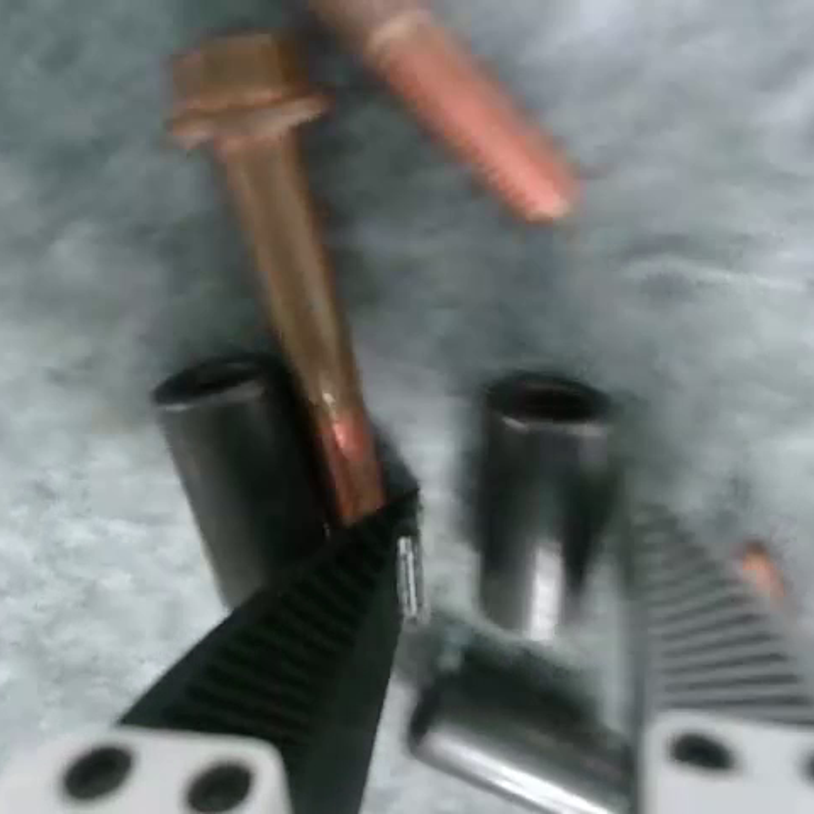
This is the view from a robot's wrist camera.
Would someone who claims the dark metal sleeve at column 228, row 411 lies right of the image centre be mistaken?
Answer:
Yes
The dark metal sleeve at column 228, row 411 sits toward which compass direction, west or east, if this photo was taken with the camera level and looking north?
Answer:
West
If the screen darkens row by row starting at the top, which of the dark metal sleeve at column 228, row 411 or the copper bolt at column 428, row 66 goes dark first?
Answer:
The copper bolt
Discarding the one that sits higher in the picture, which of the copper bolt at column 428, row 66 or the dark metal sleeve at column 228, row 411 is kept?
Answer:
The dark metal sleeve
